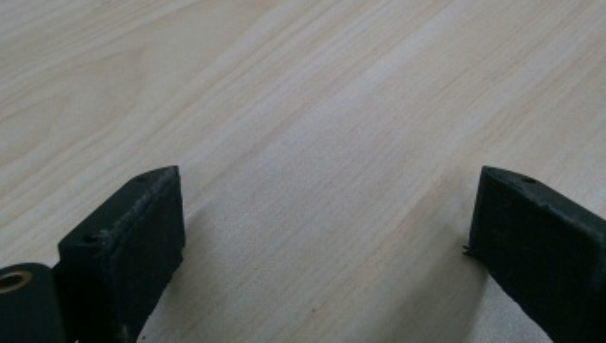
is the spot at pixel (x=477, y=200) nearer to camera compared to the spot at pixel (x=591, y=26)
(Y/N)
Y.

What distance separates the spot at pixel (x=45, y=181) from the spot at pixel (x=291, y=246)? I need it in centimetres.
7.8 centimetres.

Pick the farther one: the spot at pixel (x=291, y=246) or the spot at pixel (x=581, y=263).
The spot at pixel (x=291, y=246).

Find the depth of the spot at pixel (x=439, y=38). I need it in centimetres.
14.1 centimetres.

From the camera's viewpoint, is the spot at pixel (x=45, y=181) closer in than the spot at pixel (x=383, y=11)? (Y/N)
Y.

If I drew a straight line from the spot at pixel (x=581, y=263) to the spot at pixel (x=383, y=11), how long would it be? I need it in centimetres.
11.7 centimetres.

